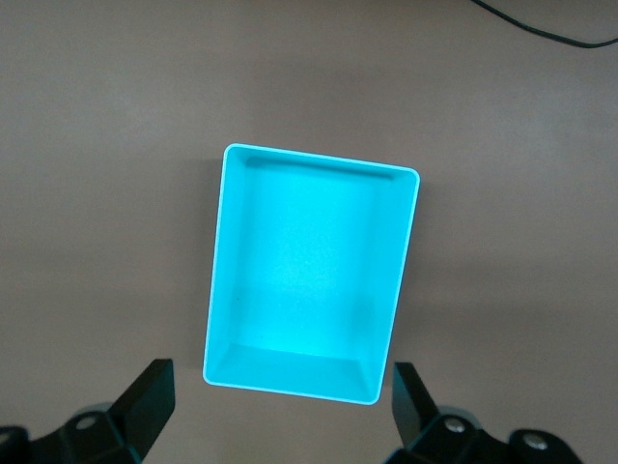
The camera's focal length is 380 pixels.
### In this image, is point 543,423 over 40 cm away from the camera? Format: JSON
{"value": true}

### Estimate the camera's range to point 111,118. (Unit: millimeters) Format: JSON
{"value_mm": 535}

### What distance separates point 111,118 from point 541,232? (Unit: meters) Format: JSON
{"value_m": 0.655}

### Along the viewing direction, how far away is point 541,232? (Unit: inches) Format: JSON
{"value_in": 21.9}

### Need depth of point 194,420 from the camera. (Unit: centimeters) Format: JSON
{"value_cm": 60.3}

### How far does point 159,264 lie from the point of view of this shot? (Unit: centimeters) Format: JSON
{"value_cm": 56.7}

